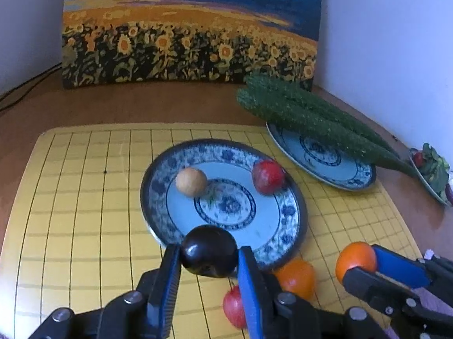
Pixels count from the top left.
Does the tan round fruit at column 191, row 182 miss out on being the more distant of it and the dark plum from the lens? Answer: no
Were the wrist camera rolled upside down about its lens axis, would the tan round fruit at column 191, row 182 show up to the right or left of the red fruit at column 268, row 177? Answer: right
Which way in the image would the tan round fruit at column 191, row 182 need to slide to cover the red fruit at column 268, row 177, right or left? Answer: right
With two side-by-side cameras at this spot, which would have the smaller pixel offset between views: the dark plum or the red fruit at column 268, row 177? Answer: the red fruit
